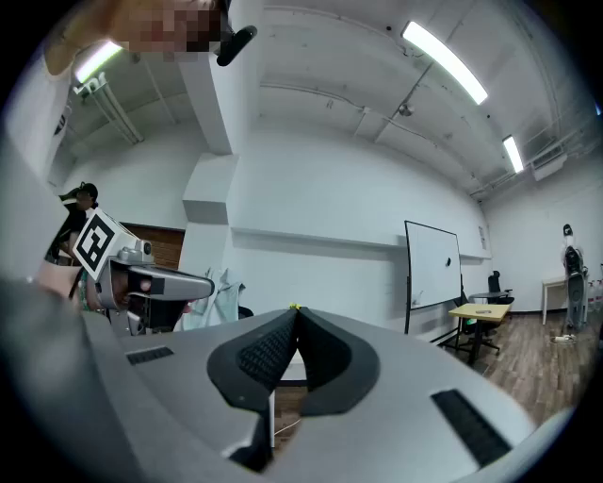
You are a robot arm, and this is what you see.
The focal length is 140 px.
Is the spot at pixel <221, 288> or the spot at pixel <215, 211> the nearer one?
the spot at pixel <221, 288>
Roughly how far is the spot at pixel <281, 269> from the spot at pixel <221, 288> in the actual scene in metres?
roughly 0.67 m
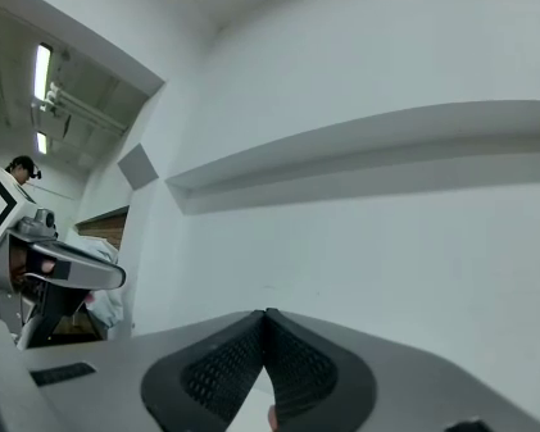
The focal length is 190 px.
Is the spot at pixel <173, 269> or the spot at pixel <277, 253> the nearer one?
the spot at pixel <277, 253>
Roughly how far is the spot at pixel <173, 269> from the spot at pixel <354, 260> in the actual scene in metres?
roughly 0.88 m
